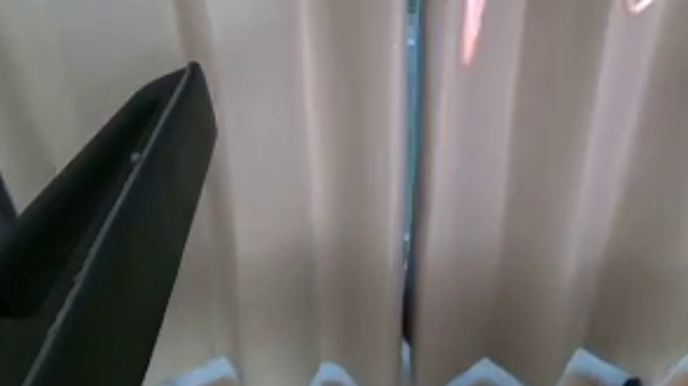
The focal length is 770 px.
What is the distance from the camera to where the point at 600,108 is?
82.7 cm

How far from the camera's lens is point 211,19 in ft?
2.56

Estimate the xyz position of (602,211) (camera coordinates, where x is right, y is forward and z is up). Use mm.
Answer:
(347, 1011, -25)

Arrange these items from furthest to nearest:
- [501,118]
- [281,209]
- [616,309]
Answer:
1. [616,309]
2. [281,209]
3. [501,118]

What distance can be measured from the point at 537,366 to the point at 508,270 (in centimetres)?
21.3

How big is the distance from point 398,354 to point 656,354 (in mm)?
413

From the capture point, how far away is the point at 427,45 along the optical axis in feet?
2.57

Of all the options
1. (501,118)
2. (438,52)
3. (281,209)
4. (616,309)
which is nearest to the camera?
(438,52)

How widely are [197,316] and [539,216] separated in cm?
55.7

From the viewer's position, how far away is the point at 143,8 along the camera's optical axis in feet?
2.70

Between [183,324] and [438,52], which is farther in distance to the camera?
[183,324]

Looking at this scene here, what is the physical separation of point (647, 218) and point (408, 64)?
45.5 centimetres

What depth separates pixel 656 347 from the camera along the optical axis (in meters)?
1.20

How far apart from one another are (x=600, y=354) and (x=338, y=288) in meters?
0.48

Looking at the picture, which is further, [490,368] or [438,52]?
[490,368]

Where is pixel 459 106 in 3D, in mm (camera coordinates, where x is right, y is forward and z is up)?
(129, 850, 97)

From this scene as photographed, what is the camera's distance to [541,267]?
1.06 meters

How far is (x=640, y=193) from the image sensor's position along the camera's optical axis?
1.02m

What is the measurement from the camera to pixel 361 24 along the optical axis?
31.14 inches

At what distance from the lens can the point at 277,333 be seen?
120.1cm

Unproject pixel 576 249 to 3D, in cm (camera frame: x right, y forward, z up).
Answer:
(30.9, 100.6, -7.4)

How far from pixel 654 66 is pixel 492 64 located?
206 millimetres

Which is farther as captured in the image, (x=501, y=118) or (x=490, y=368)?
(x=490, y=368)
